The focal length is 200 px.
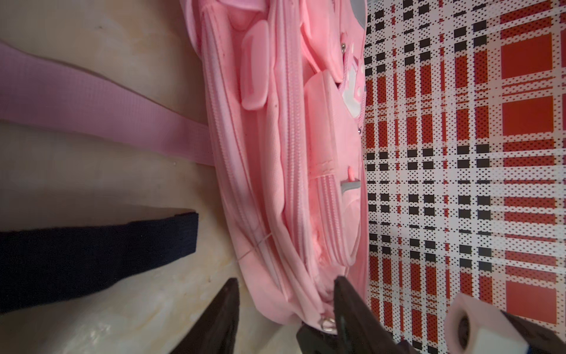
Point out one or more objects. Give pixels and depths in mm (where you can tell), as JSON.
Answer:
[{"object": "pink strap", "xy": [91, 103], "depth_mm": 89}, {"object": "metal zipper ring", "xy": [330, 322]}]

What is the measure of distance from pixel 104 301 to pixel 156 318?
31 millimetres

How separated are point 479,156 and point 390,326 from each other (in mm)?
482

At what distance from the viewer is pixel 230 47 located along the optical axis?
102 millimetres

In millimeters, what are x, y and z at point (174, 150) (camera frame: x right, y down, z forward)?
(-67, -14, 121)

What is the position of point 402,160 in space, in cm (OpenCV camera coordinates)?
(31.9, -3.8, 53.5)

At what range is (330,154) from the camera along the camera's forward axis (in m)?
0.134

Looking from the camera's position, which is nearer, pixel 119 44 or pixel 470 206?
pixel 119 44

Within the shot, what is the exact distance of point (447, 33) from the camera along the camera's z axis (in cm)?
47.3

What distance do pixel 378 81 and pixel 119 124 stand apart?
61.8cm

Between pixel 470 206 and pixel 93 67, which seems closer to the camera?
pixel 93 67

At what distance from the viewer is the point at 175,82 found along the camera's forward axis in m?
0.120

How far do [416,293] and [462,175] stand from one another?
0.310m

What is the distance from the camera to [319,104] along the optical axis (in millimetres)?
136

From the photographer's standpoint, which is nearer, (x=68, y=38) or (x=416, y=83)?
(x=68, y=38)

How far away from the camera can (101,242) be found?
0.265ft

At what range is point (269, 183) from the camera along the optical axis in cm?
10.6

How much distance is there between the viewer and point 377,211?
0.573 metres
